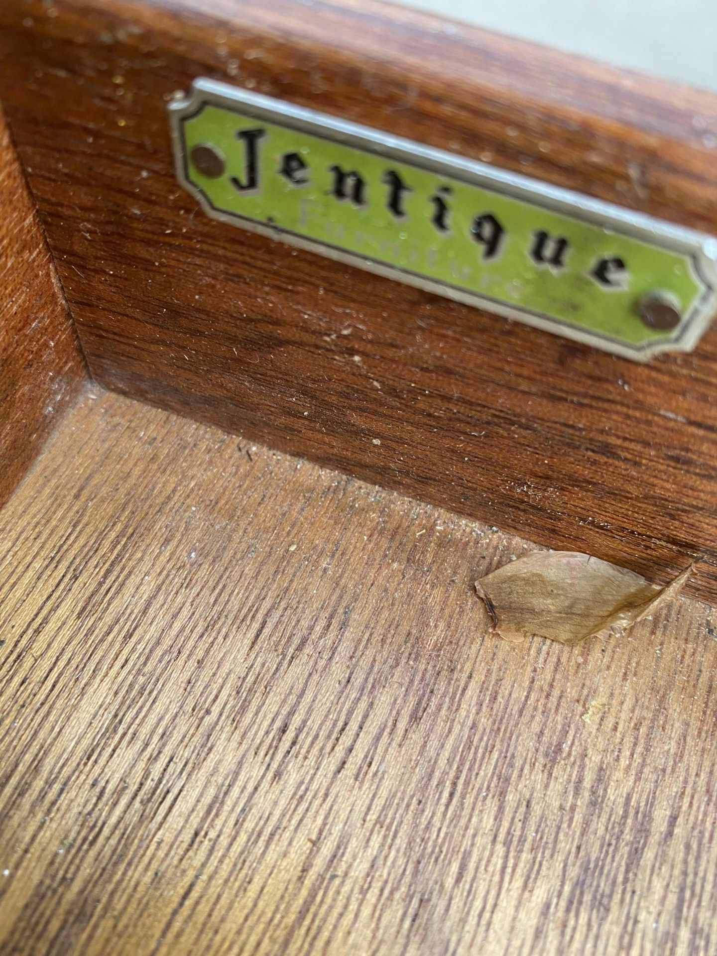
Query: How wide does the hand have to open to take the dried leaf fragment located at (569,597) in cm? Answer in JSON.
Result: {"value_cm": 0.7}
